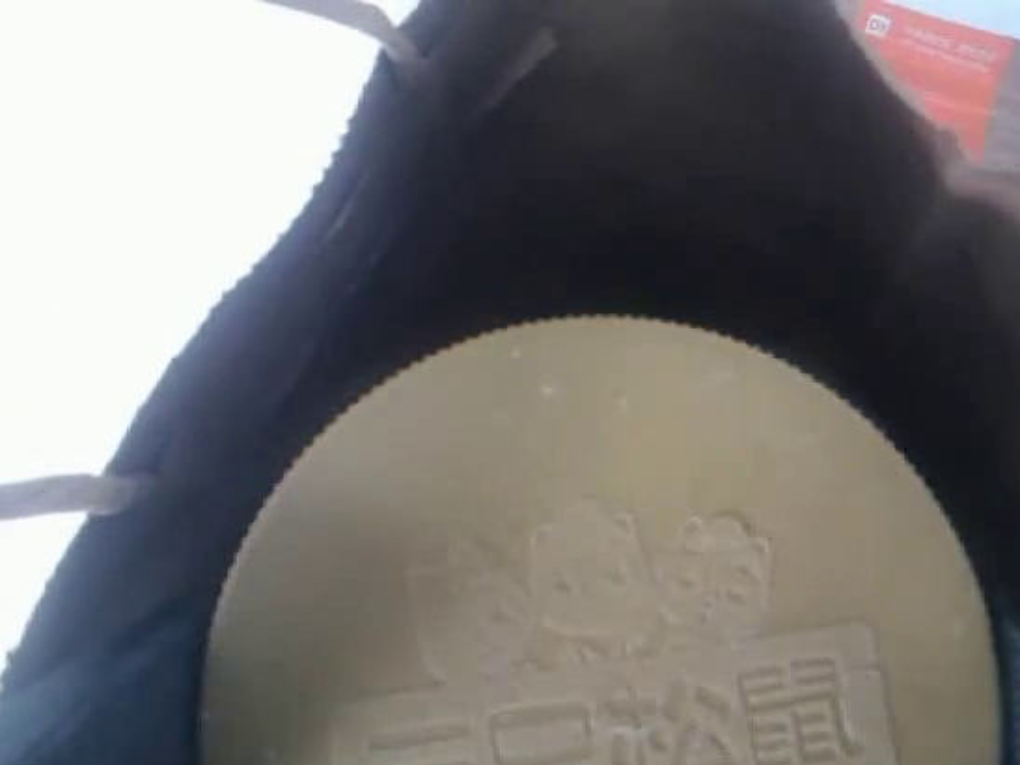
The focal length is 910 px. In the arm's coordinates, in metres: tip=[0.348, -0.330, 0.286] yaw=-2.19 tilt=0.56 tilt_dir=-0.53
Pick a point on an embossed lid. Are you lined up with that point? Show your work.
Embossed lid: at (597, 633)
Where the gripper would land: (607, 651)
Error right in the picture ≈ 0.000 m
Error up in the picture ≈ 0.004 m
Picture right, in the arm's axes = (cos(yaw), sin(yaw)) = (cos(-2.19), sin(-2.19)) = (-0.580, -0.814)
Picture up, in the arm's axes = (-sin(yaw), cos(yaw)) = (0.814, -0.580)
Move = error right × picture right + error up × picture up = 0.000 × (-0.580, -0.814) + 0.004 × (0.814, -0.580) = (0.003, -0.002) m
Goal = tip + move = (0.348, -0.330) + (0.003, -0.002) = (0.351, -0.332) m
Distance to move = √(0.003² + (-0.002)²) = 0.004 m
Lined up (within 0.02 m)? 0.004 < 0.02, so yes
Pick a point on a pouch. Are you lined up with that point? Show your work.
Pouch: at (950, 58)
Where the gripper would land: (607, 651)
Error right in the picture ≈ 0.138 m
Error up in the picture ≈ 0.234 m
Picture right, in the arm's axes = (cos(yaw), sin(yaw)) = (cos(-2.19), sin(-2.19)) = (-0.580, -0.814)
Picture up, in the arm's axes = (-sin(yaw), cos(yaw)) = (0.814, -0.580)
Move = error right × picture right + error up × picture up = 0.138 × (-0.580, -0.814) + 0.234 × (0.814, -0.580) = (0.110, -0.248) m
Goal = tip + move = (0.348, -0.330) + (0.110, -0.248) = (0.458, -0.578) m
Distance to move = √(0.110² + (-0.248)²) = 0.271 m
Lined up (within 0.02 m)? 0.271 ≥ 0.02, so no
